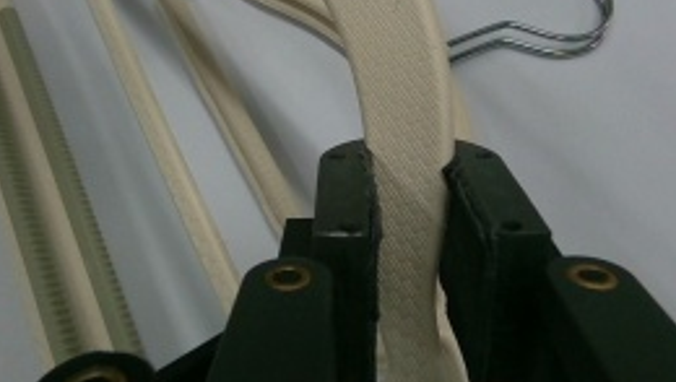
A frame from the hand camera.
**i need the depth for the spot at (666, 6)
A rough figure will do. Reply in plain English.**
Seen from the camera, the spot at (666, 6) lies at a depth of 8 in.

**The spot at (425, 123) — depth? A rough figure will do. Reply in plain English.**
Along the camera's viewing axis, the spot at (425, 123) is 3 in out.

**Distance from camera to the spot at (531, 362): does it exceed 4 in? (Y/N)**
N.

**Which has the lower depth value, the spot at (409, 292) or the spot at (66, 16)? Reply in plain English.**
Between the spot at (409, 292) and the spot at (66, 16), the one that comes first in depth is the spot at (409, 292).

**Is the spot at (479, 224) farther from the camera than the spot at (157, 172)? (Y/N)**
N.

